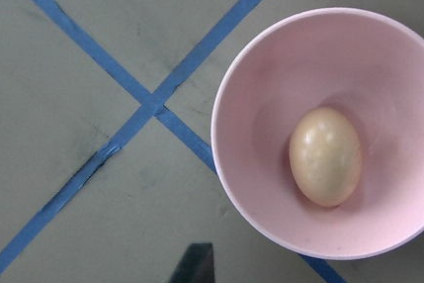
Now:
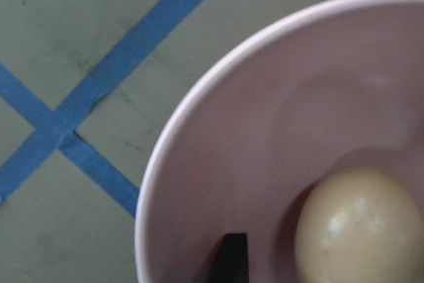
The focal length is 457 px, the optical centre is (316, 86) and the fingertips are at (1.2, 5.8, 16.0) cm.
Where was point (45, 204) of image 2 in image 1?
[145, 150]
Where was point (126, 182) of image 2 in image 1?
[191, 133]
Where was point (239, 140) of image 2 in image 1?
[256, 95]
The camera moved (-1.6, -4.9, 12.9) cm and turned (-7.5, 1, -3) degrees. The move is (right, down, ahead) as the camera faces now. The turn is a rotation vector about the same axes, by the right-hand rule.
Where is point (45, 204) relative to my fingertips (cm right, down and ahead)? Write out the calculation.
Match in image 1: (145, 150)
Lens distortion: small
Without the rotation = (145, 150) rotated by (7.5, -1, 3) degrees = (136, 81)
Shift in y = 81 - 204 = -123 px
Pixels from centre = 81 - 86 = -5 px
Depth = (focal length * move down - pixels from centre * move ahead) / shift = (457 * (-4.9) - (-5) * 12.9) / (-123) = (-2239.3 - (-64.5)) / (-123) = -2174.8 / (-123) = 17.7 cm
Right of the camera = (x - centre x) * depth / focal length = (45 - 316) * 17.7 / 457 = -10.5 cm
Down from the camera = (y - centre y) * depth / focal length = (204 - 86) * 17.7 / 457 = 4.6 cm
From the fingertips = (right, down, depth) - fingertips = (-10.5, 4.6, 17.7) - (1.2, 5.8, 16.0) = (-11.7, -1.2, 1.7) cm
Between the fingers? no
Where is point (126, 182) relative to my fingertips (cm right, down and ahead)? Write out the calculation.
Match in image 1: (191, 133)
Lens distortion: small
Without the rotation = (191, 133) rotated by (7.5, -1, 3) degrees = (182, 66)
Shift in y = 66 - 182 = -116 px
Pixels from centre = 66 - 86 = -20 px
Depth = (focal length * move down - pixels from centre * move ahead) / shift = (457 * (-4.9) - (-20) * 12.9) / (-116) = (-2239.3 - (-258)) / (-116) = -1981.3 / (-116) = 17.1 cm
Right of the camera = (x - centre x) * depth / focal length = (126 - 316) * 17.1 / 457 = -7.1 cm
Down from the camera = (y - centre y) * depth / focal length = (182 - 86) * 17.1 / 457 = 3.6 cm
From the fingertips = (right, down, depth) - fingertips = (-7.1, 3.6, 17.1) - (1.2, 5.8, 16.0) = (-8.3, -2.2, 1.1) cm
Between the fingers? no
